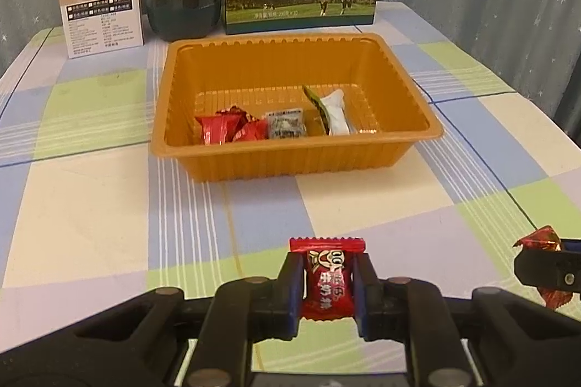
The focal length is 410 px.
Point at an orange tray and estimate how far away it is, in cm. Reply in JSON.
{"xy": [286, 161], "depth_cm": 38.9}
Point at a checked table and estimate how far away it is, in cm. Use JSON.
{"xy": [77, 211], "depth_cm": 34.6}
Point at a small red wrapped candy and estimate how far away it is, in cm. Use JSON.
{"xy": [326, 279], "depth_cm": 14.7}
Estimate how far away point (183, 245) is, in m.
0.336
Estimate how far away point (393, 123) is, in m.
0.462
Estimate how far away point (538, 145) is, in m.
0.496
